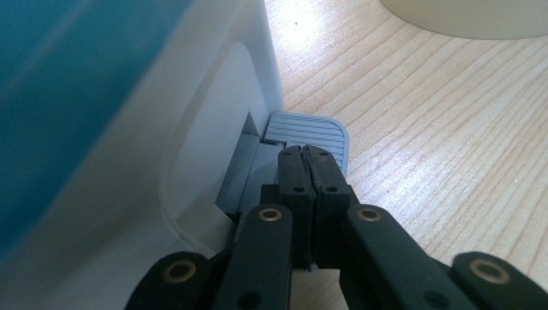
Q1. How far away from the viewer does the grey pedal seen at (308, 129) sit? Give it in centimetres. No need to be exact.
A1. 13cm.

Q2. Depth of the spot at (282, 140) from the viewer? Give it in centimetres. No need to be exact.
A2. 12cm.

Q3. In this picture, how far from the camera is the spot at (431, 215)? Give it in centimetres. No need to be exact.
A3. 11cm.

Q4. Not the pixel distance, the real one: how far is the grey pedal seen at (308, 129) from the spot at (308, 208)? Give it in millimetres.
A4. 57mm.

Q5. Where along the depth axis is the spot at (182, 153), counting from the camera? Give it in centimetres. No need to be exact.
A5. 8cm.

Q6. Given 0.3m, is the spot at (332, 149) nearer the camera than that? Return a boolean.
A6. True

